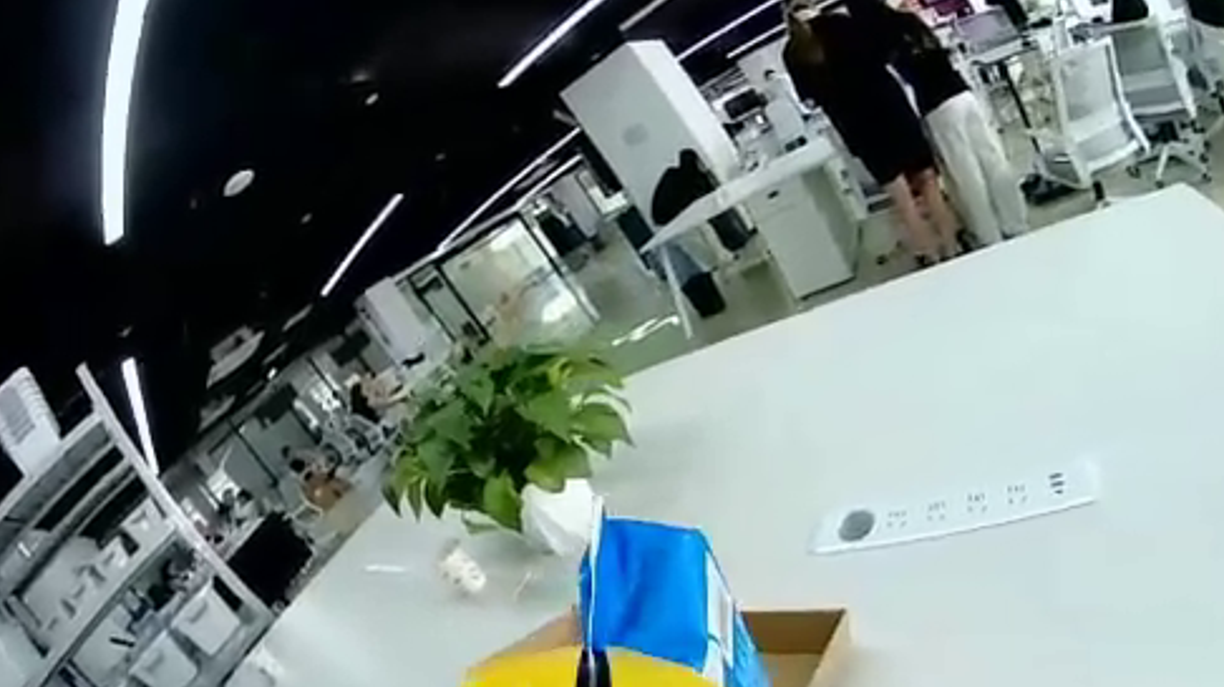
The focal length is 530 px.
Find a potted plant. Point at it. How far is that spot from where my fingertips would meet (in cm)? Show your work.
Where the fingertips would meet: pixel (635, 616), depth ≈ 12.8 cm
Potted plant: pixel (517, 418), depth ≈ 71.5 cm
Forward = object depth - fingertip depth = 71.5 - 12.8 = 58.7 cm
Right of the fingertips ≈ -11.1 cm
Down from the fingertips ≈ -2.8 cm
Total distance = √(forward² + right² + down²) = √(58.7² + (-11.1)² + (-2.8)²) = 59.8 cm
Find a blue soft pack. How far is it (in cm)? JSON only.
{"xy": [653, 592], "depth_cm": 12.4}
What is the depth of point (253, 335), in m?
5.058
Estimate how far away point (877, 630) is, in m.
0.365
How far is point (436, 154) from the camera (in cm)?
472.8
